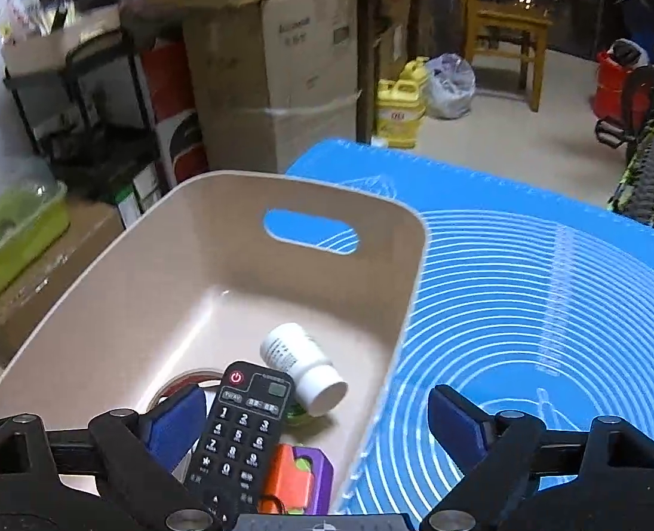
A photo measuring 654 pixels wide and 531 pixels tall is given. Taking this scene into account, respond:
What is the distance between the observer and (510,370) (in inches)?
13.57

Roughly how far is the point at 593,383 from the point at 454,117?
160.5 centimetres

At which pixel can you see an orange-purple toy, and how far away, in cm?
[297, 473], 26.4 cm

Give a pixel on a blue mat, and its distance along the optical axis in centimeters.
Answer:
(536, 288), 41.0 centimeters

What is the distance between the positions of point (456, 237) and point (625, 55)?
192.3 cm

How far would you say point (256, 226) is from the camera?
0.376 metres

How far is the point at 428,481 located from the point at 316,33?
3.237 ft

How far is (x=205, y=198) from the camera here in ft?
1.175

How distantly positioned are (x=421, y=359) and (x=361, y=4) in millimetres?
1100

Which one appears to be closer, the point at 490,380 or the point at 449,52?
the point at 490,380

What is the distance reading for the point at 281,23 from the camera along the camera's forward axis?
33.45 inches

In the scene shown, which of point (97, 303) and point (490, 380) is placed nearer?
point (97, 303)

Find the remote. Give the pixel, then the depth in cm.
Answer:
(243, 438), 25.4 cm

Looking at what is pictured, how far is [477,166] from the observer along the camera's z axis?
1474mm

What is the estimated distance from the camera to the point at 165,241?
1.109 feet

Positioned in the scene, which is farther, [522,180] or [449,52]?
[449,52]

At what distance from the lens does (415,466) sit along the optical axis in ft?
0.955

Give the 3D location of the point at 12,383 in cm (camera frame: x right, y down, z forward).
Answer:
(-18.9, 6.8, 21.2)

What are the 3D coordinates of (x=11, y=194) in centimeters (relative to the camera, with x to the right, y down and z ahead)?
(-70.2, -17.0, 80.5)

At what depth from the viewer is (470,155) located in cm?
152.5
